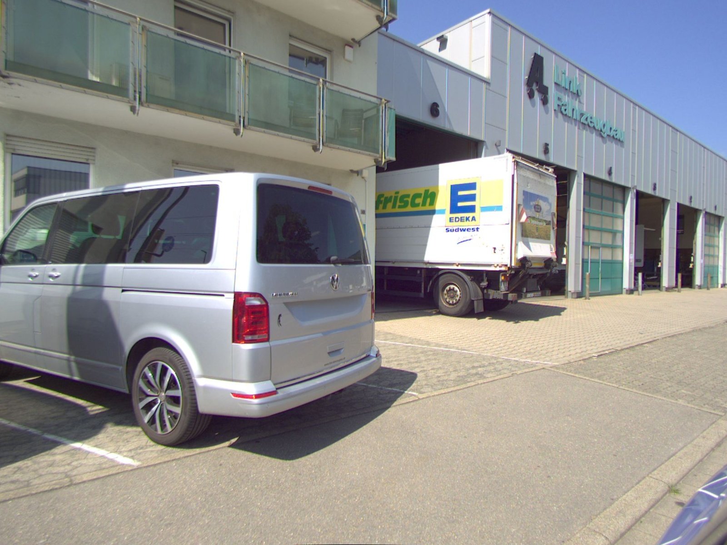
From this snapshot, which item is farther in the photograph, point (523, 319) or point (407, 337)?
point (523, 319)

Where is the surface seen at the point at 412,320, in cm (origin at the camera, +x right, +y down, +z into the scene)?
(108, 103, 1000)

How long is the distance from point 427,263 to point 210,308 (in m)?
8.81

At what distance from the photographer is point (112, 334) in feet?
11.2

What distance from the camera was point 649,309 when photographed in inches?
558

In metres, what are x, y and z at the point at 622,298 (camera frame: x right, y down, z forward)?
(9.95, 0.96, 17.69)

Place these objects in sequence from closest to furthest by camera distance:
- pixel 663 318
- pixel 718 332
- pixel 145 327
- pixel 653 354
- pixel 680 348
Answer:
pixel 145 327
pixel 653 354
pixel 680 348
pixel 718 332
pixel 663 318

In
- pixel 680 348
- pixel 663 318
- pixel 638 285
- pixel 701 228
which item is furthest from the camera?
pixel 701 228

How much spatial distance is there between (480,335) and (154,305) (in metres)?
6.46

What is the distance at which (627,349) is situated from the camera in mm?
7805

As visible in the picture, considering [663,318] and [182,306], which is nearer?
[182,306]

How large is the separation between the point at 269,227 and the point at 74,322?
2.05 m

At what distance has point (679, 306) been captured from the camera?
15299mm

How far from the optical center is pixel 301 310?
10.5 feet

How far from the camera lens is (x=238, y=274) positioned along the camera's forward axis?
2.83 m

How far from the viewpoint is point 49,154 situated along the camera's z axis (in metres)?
6.32

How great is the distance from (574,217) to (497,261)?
908cm

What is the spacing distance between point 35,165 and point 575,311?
12.7 meters

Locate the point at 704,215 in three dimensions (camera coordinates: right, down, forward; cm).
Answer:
(2075, -335, 2801)

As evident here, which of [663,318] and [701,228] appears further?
[701,228]

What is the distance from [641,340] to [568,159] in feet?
32.2

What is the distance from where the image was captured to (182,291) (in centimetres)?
311

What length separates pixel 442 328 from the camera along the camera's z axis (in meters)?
9.11
